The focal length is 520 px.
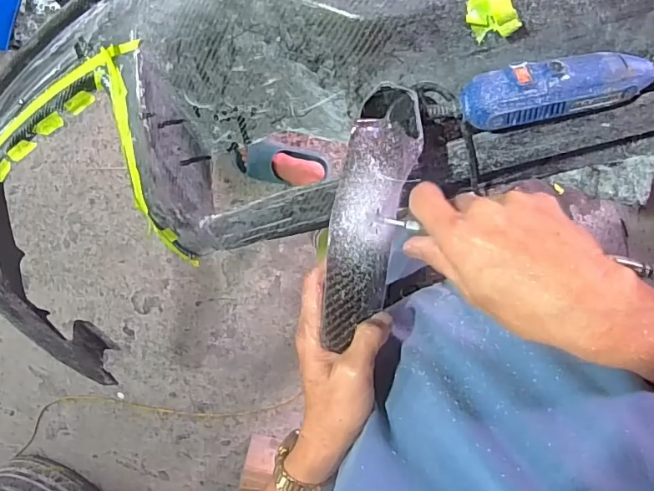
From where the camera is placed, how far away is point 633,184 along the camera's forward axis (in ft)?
1.709

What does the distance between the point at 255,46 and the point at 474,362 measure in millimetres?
320

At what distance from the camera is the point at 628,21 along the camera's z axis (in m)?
0.373

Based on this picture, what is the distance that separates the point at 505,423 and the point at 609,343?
7.8 centimetres

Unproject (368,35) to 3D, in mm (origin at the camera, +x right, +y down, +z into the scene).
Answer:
(33, -167, 386)

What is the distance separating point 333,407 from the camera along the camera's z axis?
0.334 metres

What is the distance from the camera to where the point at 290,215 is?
51.4 centimetres

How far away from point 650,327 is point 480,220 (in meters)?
0.116

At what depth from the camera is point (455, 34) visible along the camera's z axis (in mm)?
382

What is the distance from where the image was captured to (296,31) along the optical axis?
1.315 ft

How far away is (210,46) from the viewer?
1.433 ft

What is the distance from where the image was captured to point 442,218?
11.12 inches

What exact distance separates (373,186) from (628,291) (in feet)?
0.597

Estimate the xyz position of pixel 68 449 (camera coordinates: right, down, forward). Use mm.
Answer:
(-1063, 867, 1818)

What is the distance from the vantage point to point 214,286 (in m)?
1.513

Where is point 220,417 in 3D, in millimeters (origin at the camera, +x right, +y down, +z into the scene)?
(-359, 587, 1654)
